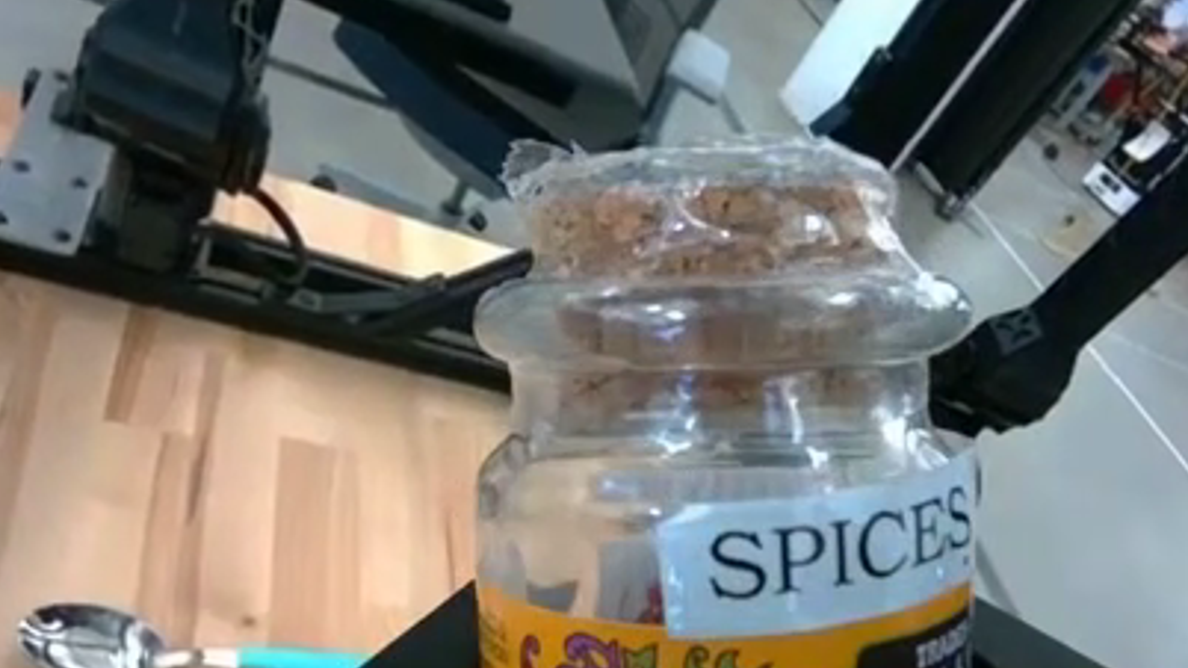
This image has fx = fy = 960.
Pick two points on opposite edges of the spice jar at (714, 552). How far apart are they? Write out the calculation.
Actual size: about 3.7 cm
Endpoints: (479, 555), (970, 550)
Apparent size = sqrt((970 - 479)^2 + (555 - 550)^2) = 491 px
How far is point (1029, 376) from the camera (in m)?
0.676
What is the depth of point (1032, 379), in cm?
67.8
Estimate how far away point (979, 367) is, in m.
0.708
